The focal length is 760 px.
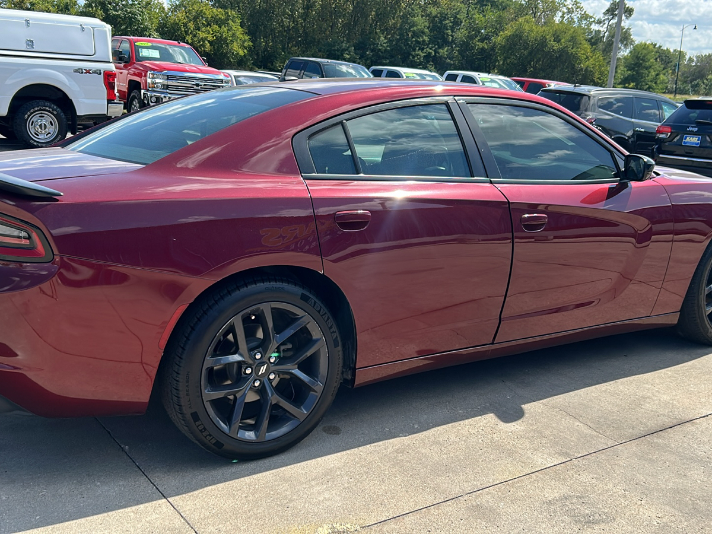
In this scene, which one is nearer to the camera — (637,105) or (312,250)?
(312,250)

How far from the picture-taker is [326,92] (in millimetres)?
3525

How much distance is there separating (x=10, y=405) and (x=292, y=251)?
117cm

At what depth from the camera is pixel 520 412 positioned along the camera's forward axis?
381 cm

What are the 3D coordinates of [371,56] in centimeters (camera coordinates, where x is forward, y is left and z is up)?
(5219, -107, 1436)

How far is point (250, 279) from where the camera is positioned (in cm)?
300

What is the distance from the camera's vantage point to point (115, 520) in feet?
8.76

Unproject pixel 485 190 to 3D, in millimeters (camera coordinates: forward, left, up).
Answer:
(3662, -616, 367)

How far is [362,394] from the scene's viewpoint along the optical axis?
3.95 m

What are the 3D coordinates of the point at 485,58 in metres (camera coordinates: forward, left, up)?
(54.24, -9.16, 14.75)

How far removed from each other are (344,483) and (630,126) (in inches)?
555

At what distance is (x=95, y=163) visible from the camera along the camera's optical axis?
10.4 ft

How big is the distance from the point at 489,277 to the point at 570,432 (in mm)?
820

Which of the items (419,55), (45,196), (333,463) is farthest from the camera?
(419,55)

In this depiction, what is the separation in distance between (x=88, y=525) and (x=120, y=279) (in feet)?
2.82

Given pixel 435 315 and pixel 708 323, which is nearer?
pixel 435 315

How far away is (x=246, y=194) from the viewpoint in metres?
2.97

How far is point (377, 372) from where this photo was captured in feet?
11.4

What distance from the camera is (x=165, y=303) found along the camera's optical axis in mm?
2783

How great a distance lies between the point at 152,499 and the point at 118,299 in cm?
76

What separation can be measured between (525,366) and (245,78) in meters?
17.0

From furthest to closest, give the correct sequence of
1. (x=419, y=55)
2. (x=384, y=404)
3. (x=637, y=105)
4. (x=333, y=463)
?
(x=419, y=55), (x=637, y=105), (x=384, y=404), (x=333, y=463)

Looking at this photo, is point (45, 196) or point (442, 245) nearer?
point (45, 196)
